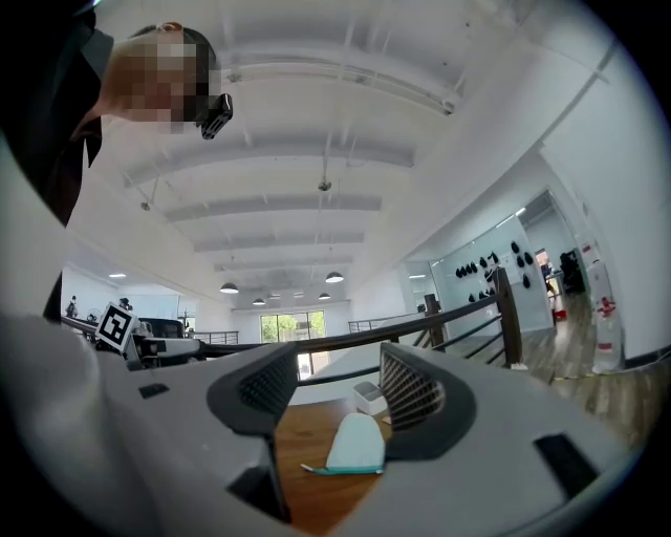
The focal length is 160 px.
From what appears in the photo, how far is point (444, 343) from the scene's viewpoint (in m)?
0.953

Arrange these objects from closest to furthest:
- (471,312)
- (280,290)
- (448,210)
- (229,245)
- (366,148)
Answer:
1. (471,312)
2. (448,210)
3. (366,148)
4. (229,245)
5. (280,290)

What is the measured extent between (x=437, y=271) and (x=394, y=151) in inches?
136.04

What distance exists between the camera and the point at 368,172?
2827 millimetres

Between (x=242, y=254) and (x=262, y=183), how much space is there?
285.8 centimetres

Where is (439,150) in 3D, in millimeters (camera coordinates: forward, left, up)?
(1873, -1635, 1786)

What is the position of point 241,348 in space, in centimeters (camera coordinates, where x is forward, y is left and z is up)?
(75.2, 52.9, -47.7)

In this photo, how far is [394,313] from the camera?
3.946 m

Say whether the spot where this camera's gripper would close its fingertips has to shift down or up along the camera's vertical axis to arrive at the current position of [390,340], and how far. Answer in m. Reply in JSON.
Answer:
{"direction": "down", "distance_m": 0.421}

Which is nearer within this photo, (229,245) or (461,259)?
(461,259)

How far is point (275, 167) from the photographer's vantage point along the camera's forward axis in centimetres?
226.4

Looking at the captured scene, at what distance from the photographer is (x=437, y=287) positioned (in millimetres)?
3994

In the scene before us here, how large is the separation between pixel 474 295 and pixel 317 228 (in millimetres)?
4448

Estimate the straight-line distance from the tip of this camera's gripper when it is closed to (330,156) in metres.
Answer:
2.768

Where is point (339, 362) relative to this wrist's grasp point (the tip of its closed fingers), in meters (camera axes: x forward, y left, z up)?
(2.052, -0.065, -1.428)

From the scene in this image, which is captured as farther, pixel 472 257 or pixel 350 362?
pixel 472 257

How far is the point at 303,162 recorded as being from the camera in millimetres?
2306

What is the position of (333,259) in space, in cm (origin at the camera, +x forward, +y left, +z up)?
(597.8, 5.3, 18.9)

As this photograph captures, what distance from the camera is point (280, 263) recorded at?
551.2 centimetres

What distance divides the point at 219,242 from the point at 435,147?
5.720m

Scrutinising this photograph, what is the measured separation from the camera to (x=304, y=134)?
200.4 centimetres

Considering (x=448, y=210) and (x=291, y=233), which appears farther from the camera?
(x=291, y=233)

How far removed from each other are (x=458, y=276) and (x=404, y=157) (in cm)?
330.8

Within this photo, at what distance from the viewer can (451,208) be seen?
1.909 meters

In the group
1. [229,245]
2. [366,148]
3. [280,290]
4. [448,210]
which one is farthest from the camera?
[280,290]

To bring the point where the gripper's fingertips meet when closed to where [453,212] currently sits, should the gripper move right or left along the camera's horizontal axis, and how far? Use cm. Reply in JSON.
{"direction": "right", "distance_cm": 169.6}

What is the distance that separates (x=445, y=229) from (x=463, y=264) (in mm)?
2129
